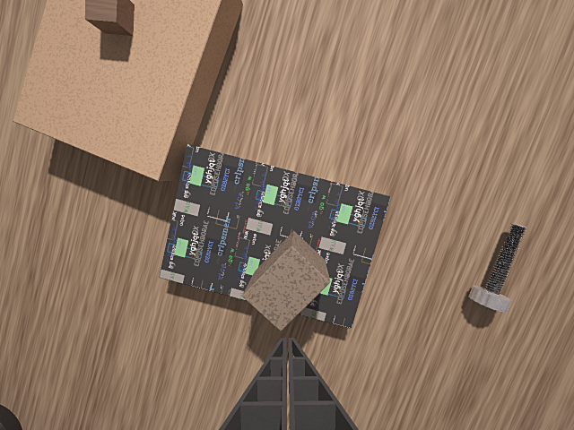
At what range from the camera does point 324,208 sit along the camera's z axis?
338 millimetres

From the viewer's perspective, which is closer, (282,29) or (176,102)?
(176,102)

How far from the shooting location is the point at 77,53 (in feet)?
1.006

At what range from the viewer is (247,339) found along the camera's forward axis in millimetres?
394

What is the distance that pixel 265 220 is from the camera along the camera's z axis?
0.343 meters

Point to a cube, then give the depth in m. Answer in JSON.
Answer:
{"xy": [111, 16], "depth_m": 0.274}

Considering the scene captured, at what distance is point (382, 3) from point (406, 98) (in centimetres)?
10.3

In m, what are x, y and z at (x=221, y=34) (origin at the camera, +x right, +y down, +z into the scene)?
(-0.067, -0.183, 0.324)

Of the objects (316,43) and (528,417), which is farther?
(528,417)

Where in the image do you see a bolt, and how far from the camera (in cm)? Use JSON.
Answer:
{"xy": [500, 274], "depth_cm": 34.4}

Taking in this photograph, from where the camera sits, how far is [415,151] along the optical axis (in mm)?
358

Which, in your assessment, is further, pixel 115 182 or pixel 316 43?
pixel 115 182

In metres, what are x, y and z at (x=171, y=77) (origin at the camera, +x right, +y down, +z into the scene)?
(-0.110, -0.131, 0.305)

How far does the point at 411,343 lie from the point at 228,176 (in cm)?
29.1

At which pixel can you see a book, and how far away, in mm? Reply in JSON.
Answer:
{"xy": [258, 218], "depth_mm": 343}

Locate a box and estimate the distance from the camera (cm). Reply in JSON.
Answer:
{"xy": [287, 281], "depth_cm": 27.1}

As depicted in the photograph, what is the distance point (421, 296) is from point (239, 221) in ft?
0.753

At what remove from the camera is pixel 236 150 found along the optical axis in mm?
368

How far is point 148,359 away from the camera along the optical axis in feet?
1.325

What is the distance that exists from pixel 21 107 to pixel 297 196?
0.286 meters

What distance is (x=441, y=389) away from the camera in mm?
389
